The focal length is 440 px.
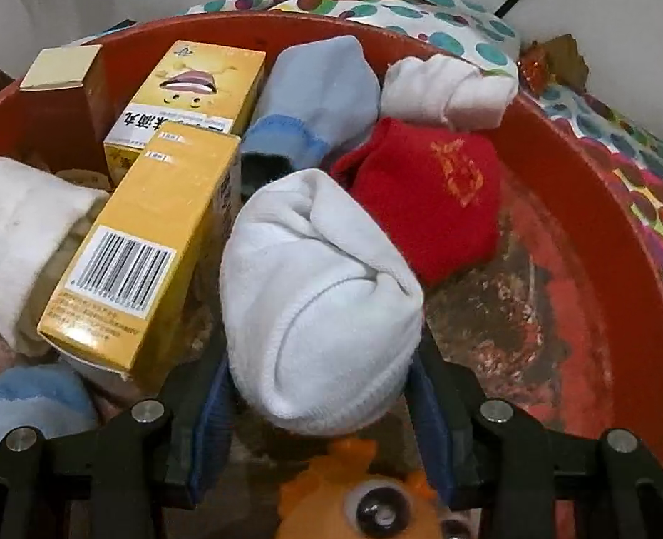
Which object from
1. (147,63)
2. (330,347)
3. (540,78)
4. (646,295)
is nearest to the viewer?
(330,347)

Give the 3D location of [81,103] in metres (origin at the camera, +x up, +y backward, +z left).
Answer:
(0.059, -0.137, 0.094)

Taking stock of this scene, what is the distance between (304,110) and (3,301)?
13.9 cm

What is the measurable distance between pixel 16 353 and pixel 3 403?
4.4 centimetres

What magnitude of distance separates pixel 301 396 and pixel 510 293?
132 millimetres

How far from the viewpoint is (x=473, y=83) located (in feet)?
0.621

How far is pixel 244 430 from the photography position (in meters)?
0.142

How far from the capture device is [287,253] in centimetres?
10.8

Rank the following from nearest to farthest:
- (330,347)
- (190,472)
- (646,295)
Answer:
(190,472) < (330,347) < (646,295)

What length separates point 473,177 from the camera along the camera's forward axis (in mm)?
167

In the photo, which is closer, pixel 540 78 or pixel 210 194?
pixel 210 194

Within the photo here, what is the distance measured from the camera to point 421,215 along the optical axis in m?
0.161

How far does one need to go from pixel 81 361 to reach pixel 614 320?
0.218 metres

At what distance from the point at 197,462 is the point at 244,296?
4.4 centimetres

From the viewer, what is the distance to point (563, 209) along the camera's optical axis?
0.691 ft

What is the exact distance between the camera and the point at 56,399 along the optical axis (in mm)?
113

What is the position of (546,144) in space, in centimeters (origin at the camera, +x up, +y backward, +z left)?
(6.4, -20.9, -11.6)

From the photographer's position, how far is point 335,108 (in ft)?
0.601

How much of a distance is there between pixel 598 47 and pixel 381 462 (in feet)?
1.152

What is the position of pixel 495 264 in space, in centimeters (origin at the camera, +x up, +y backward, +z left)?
(0.1, -19.9, -7.7)

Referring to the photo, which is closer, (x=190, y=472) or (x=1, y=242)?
(x=190, y=472)

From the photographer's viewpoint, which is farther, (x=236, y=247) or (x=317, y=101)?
(x=317, y=101)

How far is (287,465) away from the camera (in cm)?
13.8
